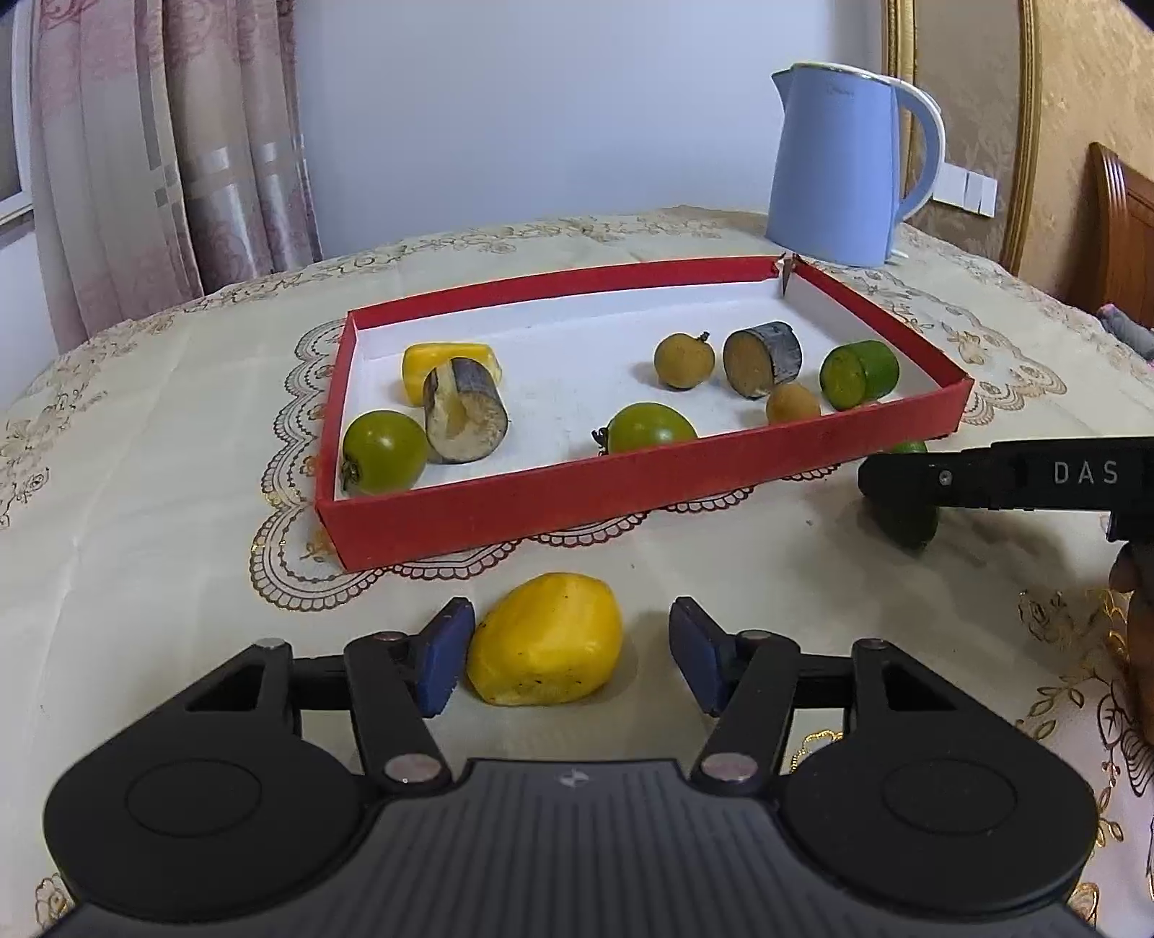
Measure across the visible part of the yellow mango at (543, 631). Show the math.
Actual size ≈ 3.6 cm
Edges: (541, 575), (546, 704)
Size in the image = √((546 - 541)² + (704 - 575)²) = 129 px
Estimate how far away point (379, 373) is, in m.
0.297
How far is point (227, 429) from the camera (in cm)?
26.4
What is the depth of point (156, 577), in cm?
17.7
